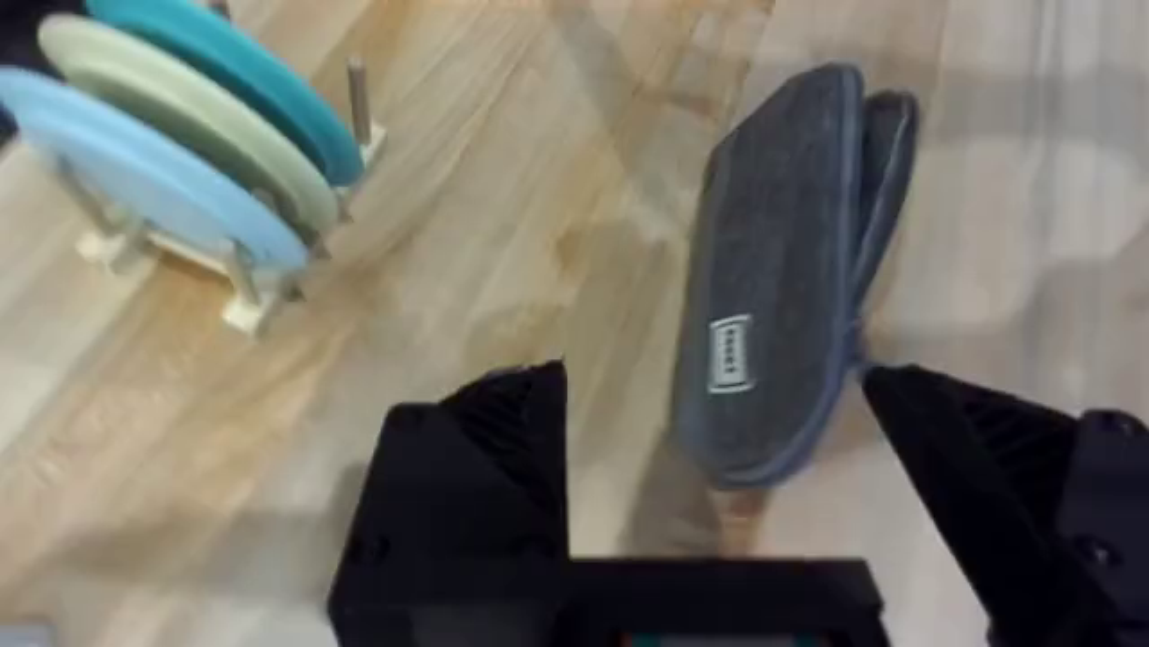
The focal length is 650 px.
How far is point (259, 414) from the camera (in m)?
0.290
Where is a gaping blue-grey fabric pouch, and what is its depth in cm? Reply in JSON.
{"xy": [812, 164], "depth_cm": 32.8}
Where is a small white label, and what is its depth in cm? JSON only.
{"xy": [731, 380], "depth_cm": 30.8}
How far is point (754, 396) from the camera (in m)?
0.299
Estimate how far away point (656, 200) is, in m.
0.388
